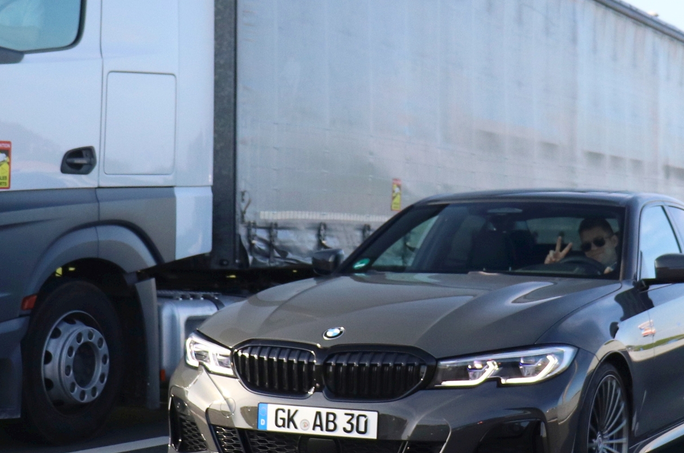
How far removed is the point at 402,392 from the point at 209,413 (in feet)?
2.77

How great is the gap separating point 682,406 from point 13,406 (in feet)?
11.2

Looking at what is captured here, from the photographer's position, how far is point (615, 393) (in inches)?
228

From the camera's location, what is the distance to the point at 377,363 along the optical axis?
517cm

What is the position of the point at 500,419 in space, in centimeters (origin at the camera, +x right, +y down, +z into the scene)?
(60, 73, 506)

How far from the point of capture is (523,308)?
218 inches

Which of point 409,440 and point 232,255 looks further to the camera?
point 232,255

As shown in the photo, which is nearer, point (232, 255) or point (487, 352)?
point (487, 352)

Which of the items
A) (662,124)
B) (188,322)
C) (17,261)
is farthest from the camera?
(662,124)

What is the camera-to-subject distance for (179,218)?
25.6ft

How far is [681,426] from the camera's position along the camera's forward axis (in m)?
6.83

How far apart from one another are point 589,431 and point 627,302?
0.89 m

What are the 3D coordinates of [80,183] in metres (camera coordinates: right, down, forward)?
(-1.44, -0.24, 7.07)

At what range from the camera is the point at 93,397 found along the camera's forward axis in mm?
7250

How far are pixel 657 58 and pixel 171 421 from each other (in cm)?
1201

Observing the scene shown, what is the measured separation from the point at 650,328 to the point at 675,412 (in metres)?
0.66

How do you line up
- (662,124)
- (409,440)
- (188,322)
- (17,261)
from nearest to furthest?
(409,440), (17,261), (188,322), (662,124)

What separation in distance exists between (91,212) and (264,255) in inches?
67.3

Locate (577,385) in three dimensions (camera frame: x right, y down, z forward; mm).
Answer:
(935, 632, 5308)

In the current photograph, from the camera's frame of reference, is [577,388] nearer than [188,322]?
Yes

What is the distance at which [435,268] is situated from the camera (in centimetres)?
666

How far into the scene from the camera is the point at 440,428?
5.02 metres

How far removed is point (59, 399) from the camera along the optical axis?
23.1 feet
